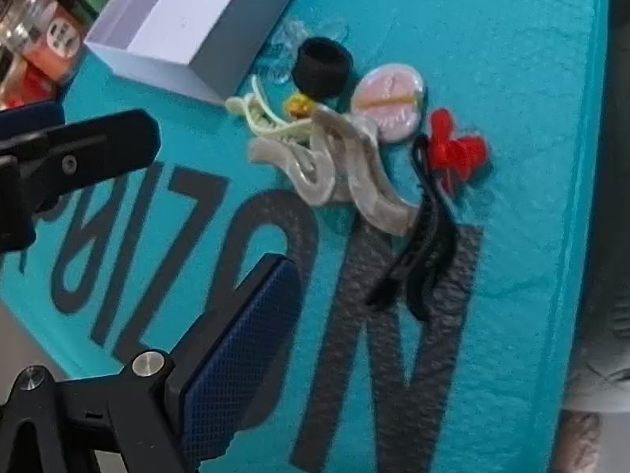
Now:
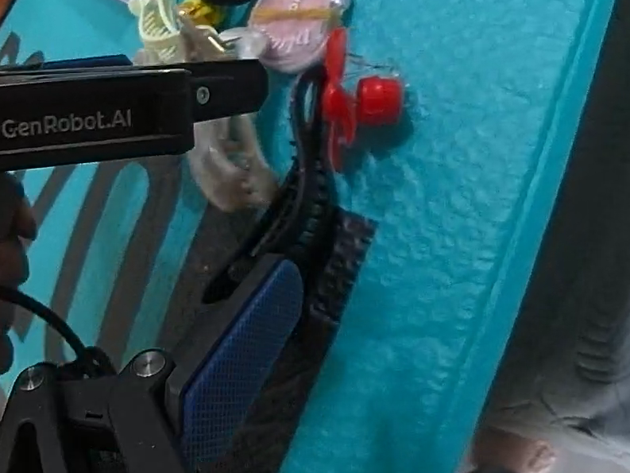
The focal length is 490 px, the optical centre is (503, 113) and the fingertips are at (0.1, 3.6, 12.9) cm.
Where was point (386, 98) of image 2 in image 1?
[477, 149]
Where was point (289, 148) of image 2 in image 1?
[418, 189]
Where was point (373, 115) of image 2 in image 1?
[472, 162]
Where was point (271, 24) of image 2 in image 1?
[370, 109]
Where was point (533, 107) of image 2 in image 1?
[567, 141]
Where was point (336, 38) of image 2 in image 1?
[443, 114]
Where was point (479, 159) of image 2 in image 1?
[541, 177]
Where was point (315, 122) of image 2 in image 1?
[429, 171]
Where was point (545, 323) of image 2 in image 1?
[585, 308]
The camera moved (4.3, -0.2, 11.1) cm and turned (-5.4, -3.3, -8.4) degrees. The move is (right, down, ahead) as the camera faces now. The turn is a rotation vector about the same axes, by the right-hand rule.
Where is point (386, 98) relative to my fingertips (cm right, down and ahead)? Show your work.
In image 1: (477, 149)
Lens distortion: small
With the camera's turn undone = (477, 149) rotated by (5.4, 3.3, 8.4) degrees = (504, 101)
Parallax in x = 504 - 386 = 118 px
Pixels from centre = 504 - 503 = 1 px
Depth = (focal length * move right - pixels from centre * move ahead) / parallax = (490 * 4.3 - 1 * 11.1) / 118 = (2107 - 11.1) / 118 = 2095.9 / 118 = 17.8 cm
Right of the camera = (x - centre x) * depth / focal length = (386 - 503) * 17.8 / 490 = -4.3 cm
Down from the camera = (y - centre y) * depth / focal length = (98 - 113) * 17.8 / 490 = -0.5 cm
From the fingertips = (right, down, depth) - fingertips = (-4.3, -0.5, 17.8) - (0.1, 3.6, 12.9) = (-4.4, -4.1, 4.9) cm
Between the fingers? no
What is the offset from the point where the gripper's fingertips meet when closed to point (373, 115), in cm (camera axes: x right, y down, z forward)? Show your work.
In image 1: (472, 162)
Lens distortion: small
With the camera's turn undone = (472, 162) rotated by (5.4, 3.3, 8.4) degrees = (497, 113)
Parallax in x = 497 - 373 = 124 px
Pixels from centre = 497 - 503 = -6 px
Depth = (focal length * move right - pixels from centre * move ahead) / parallax = (490 * 4.3 - (-6) * 11.1) / 124 = (2107 - (-66.6)) / 124 = 2173.6 / 124 = 17.5 cm
Right of the camera = (x - centre x) * depth / focal length = (373 - 503) * 17.5 / 490 = -4.6 cm
Down from the camera = (y - centre y) * depth / focal length = (115 - 113) * 17.5 / 490 = 0.1 cm
From the fingertips = (right, down, depth) - fingertips = (-4.6, 0.1, 17.5) - (0.1, 3.6, 12.9) = (-4.7, -3.5, 4.6) cm
Between the fingers? no
